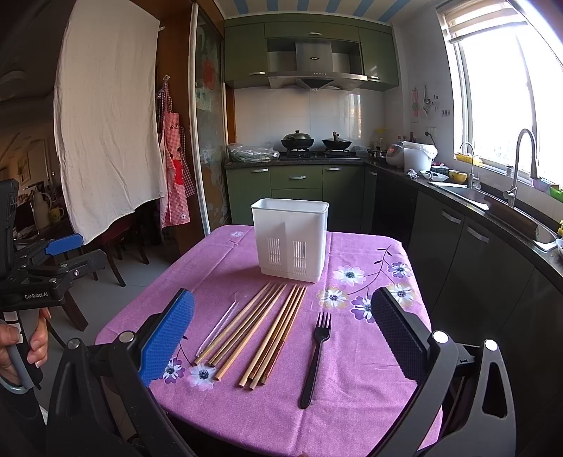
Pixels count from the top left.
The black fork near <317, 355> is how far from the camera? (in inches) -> Around 11.0 in.
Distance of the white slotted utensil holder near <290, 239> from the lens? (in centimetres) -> Approximately 41.3 cm.
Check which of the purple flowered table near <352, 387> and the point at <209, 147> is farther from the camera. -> It's the point at <209, 147>.
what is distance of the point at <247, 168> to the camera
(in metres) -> About 1.880 m from the camera.
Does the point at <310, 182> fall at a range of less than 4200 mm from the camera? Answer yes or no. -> Yes.
